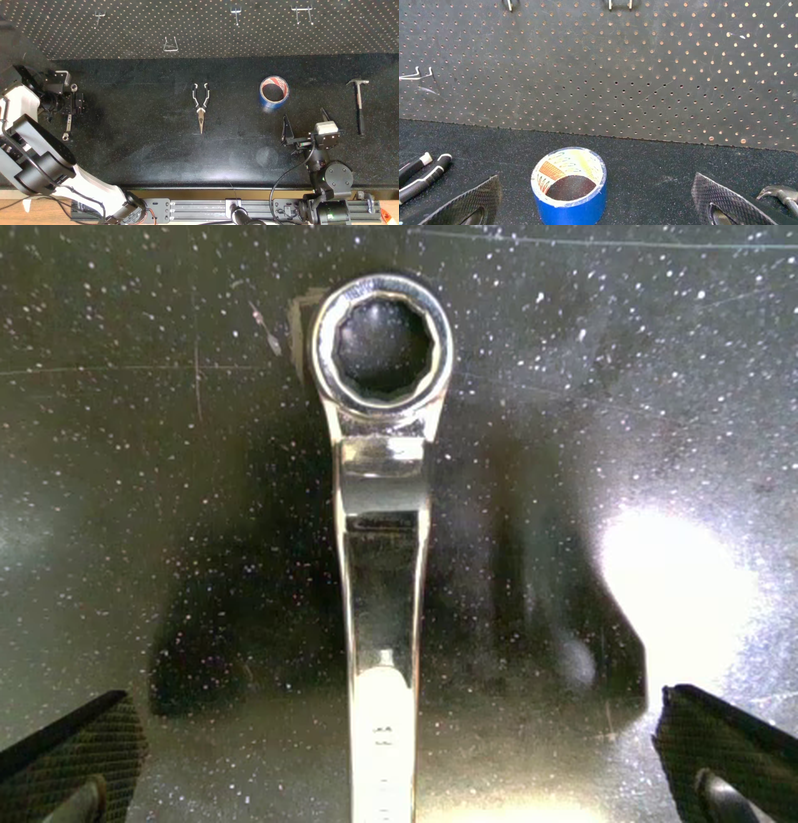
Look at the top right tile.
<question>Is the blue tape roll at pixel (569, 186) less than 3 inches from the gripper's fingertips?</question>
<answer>Nope</answer>
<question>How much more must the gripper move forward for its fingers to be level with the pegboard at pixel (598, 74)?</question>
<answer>To be level with the pegboard at pixel (598, 74), the gripper must still advance 25.0 centimetres.</answer>
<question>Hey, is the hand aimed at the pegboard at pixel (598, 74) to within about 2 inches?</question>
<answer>Yep</answer>
